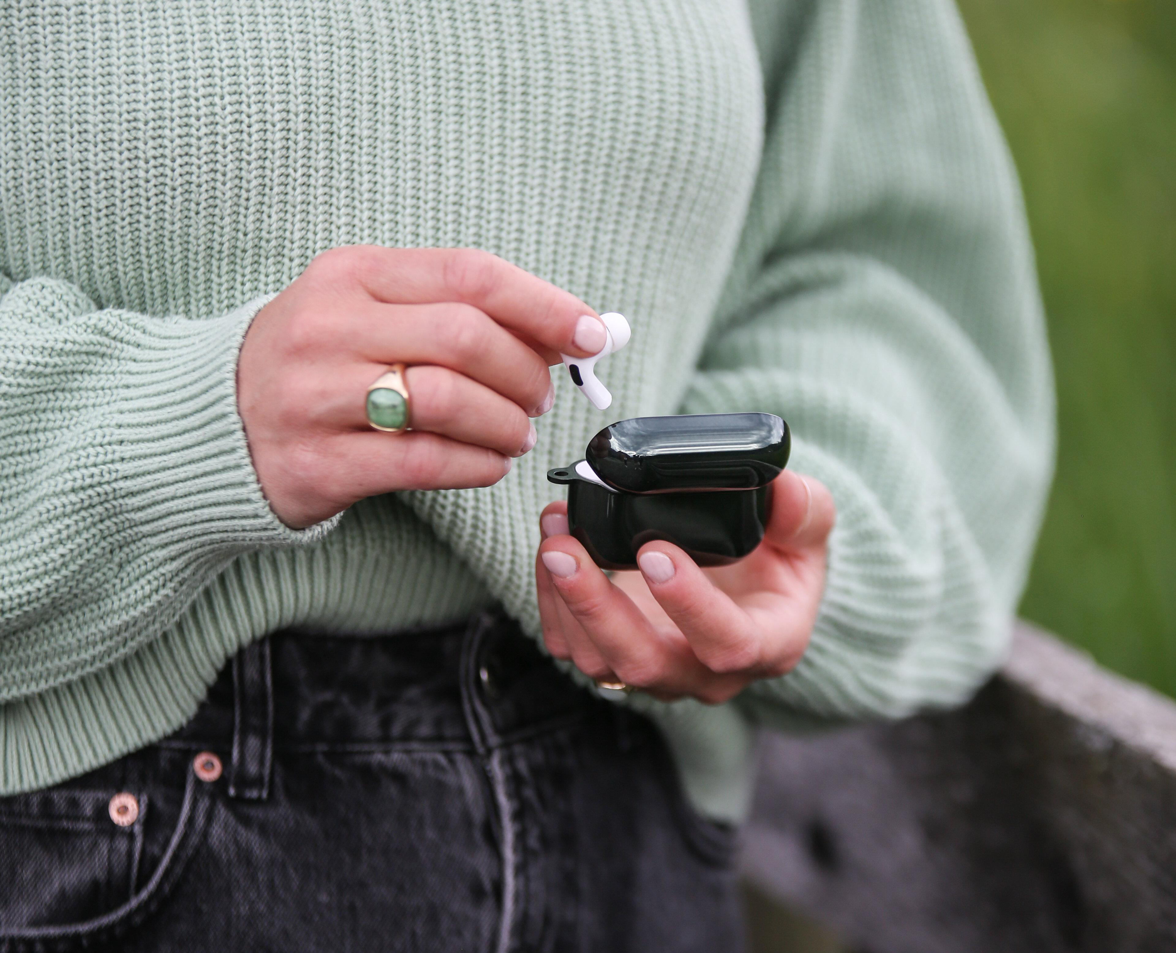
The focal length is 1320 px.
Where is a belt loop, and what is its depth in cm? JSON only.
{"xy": [252, 723], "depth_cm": 46.1}
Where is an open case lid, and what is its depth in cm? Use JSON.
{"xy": [691, 453], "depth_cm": 38.7}
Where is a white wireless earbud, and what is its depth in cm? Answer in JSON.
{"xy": [589, 364], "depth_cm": 37.9}
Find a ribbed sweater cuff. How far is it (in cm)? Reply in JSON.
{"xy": [195, 439], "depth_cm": 38.3}
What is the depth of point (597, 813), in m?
0.526
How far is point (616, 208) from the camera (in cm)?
47.6
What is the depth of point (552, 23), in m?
0.463
